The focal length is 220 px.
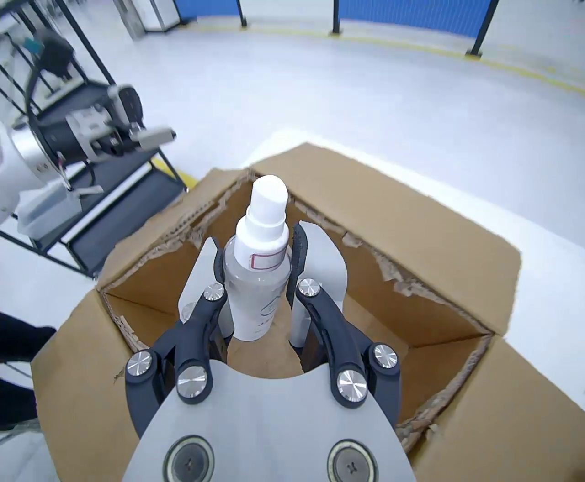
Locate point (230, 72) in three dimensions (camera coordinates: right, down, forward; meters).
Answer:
(-0.507, -1.659, 2.194)

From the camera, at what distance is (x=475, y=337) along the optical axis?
17.5cm

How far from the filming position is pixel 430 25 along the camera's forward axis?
180.7cm

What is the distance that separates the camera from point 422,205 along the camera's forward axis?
23.3 cm

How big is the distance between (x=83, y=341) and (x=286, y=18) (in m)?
3.666

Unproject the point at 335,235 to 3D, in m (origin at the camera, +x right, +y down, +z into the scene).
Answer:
(0.058, 0.002, 0.237)

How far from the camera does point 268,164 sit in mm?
291

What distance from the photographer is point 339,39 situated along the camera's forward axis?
224.2cm

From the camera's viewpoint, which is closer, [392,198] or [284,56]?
[392,198]

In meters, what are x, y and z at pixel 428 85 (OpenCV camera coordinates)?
(1.173, -1.174, 1.618)

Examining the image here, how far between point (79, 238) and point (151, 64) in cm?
251.4

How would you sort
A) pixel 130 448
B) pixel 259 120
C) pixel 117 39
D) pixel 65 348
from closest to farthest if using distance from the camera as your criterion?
pixel 130 448 < pixel 65 348 < pixel 259 120 < pixel 117 39

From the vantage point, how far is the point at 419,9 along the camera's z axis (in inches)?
69.60

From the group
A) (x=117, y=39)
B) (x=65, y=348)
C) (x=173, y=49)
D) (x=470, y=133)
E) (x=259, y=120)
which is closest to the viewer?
(x=65, y=348)

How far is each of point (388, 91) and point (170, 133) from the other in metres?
1.953

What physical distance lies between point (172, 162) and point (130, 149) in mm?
1544

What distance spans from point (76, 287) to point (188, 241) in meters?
1.460

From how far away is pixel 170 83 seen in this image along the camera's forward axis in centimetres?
225.4

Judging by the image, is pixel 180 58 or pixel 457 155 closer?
pixel 457 155

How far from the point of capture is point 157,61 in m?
2.628

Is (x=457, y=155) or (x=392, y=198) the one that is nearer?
(x=392, y=198)

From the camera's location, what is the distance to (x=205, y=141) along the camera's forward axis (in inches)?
66.45

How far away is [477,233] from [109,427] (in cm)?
37.6
